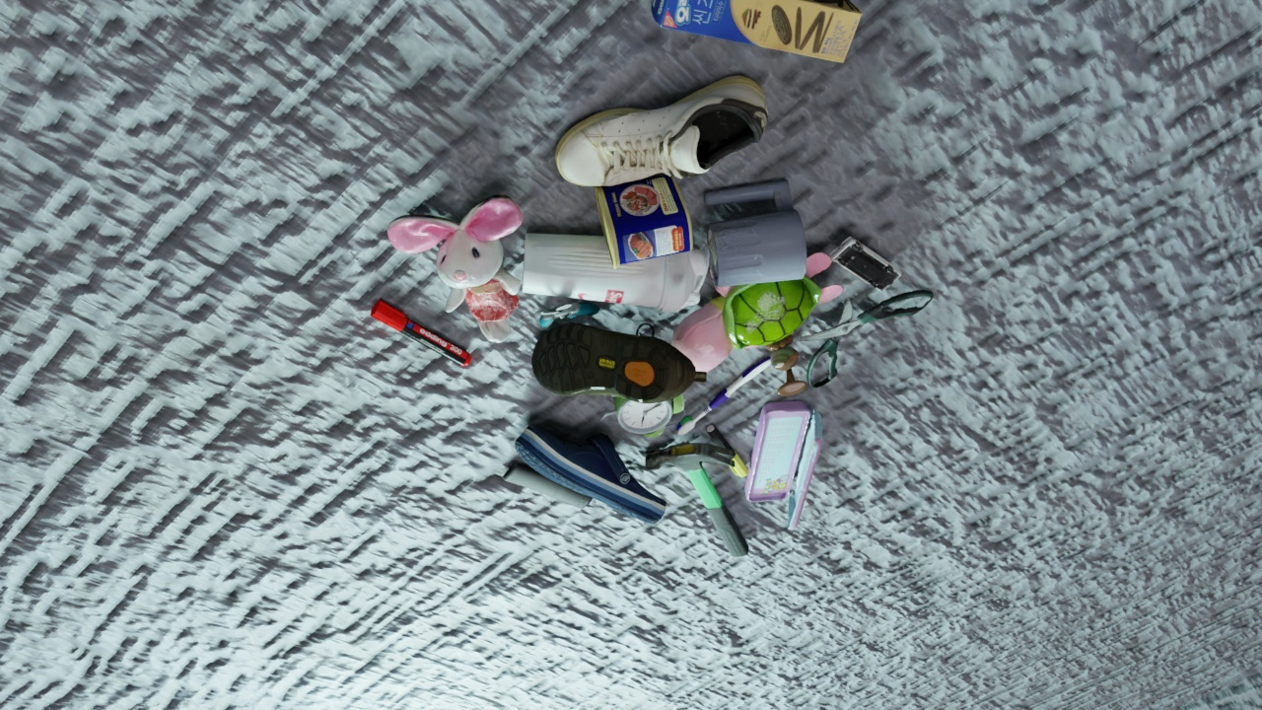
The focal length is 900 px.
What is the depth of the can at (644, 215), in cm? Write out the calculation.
Opposite edges: (602, 230), (688, 211)
True size parallel to the image plane ≈ 10.1 cm
Apparent size = √((688 − 602)² + (230 − 211)²) = 88 px
Distance = focal length × true size ÷ apparent size = 900 × 10.1 ÷ 88 = 103.3 cm
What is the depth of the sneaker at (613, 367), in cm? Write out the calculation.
Opposite edges: (531, 356), (696, 371)
True size parallel to the image plane ≈ 21.5 cm
Apparent size = √((696 − 531)² + (371 − 356)²) = 166 px
Distance = focal length × true size ÷ apparent size = 900 × 21.5 ÷ 166 = 116.6 cm
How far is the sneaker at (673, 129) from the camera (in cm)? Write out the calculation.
Opposite edges: (557, 168), (767, 111)
True size parallel to the image plane ≈ 23.8 cm
Apparent size = √((767 − 557)² + (168 − 111)²) = 218 px
Distance = focal length × true size ÷ apparent size = 900 × 23.8 ÷ 218 = 98.3 cm
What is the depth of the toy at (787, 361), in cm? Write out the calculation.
Opposite edges: (780, 341), (795, 395)
True size parallel to the image plane ≈ 7.7 cm
Apparent size = √((795 − 780)² + (395 − 341)²) = 56 px
Distance = focal length × true size ÷ apparent size = 900 × 7.7 ÷ 56 = 123.8 cm
